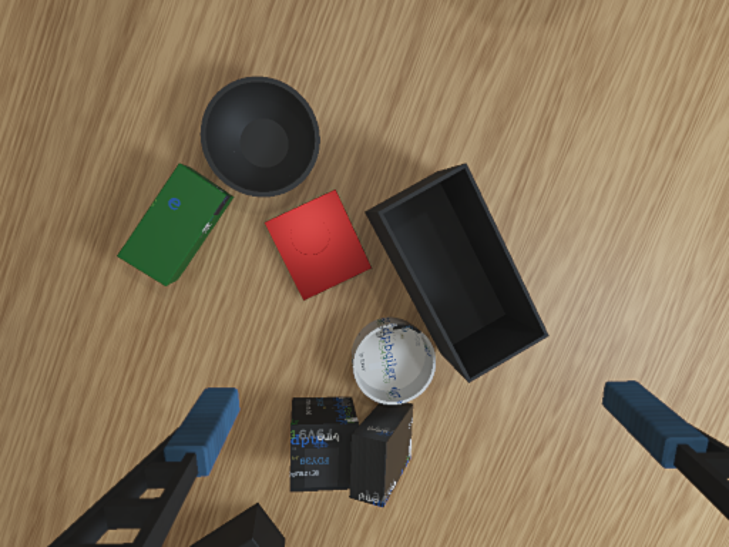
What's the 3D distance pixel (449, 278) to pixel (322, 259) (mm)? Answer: 108
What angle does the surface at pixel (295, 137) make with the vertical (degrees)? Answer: 57
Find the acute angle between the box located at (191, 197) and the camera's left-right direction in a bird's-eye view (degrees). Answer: 55
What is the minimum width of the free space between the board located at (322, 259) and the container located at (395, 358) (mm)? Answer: 42
